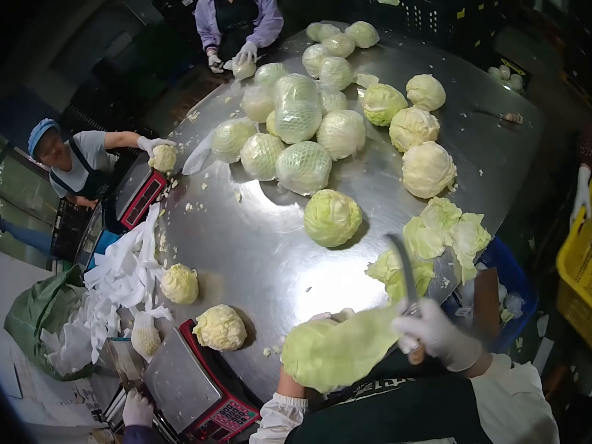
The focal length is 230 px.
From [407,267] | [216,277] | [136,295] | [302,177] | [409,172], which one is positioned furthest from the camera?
[136,295]

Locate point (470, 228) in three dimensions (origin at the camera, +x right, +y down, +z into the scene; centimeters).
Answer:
(39.0, 1.2, 40.2)

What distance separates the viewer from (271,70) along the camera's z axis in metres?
0.729

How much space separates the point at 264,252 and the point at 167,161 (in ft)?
1.853

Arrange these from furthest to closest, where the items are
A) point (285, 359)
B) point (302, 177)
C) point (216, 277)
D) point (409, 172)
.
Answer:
point (216, 277)
point (302, 177)
point (409, 172)
point (285, 359)

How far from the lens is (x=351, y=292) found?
18.40 inches

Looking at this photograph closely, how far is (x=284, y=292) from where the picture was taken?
20.94 inches

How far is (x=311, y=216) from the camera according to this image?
0.457 metres

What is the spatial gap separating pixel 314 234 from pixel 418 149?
29.0cm

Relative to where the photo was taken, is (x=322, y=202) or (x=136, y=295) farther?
(x=136, y=295)

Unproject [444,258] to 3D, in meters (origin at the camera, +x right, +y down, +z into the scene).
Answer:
(0.328, 0.081, 0.421)

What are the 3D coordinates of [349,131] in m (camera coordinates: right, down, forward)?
(0.127, -0.220, 0.510)

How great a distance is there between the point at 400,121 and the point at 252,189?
45.6 cm

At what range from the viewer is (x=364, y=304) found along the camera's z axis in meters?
0.442

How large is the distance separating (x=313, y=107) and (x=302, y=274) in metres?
0.415

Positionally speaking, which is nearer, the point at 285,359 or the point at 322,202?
the point at 285,359

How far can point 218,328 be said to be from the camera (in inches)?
18.17

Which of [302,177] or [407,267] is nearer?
[407,267]

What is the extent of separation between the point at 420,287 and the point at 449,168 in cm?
26.9

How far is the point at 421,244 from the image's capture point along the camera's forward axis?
446 mm

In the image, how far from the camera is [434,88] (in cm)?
48.2

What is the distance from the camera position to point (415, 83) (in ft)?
1.677

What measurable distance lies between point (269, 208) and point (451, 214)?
1.549 ft
